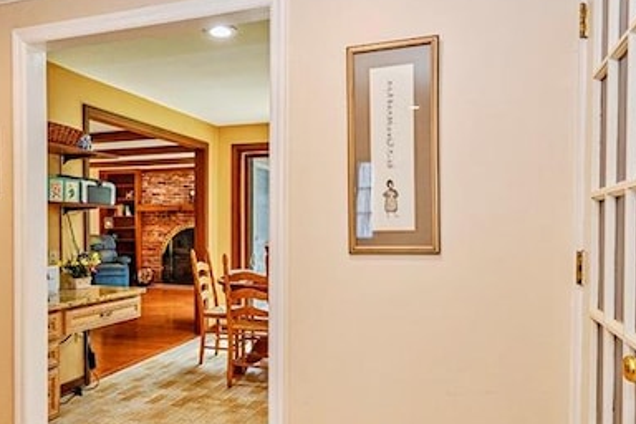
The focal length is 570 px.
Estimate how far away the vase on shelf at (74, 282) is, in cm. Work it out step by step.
Edge pixels: (60, 280), (91, 280)
Actual size ≈ 22.8 cm
Size in the image = 91 - 60 = 31 px
Depth = focal length · actual size / size in the image = 570 · 22.8 / 31 = 419.2 cm
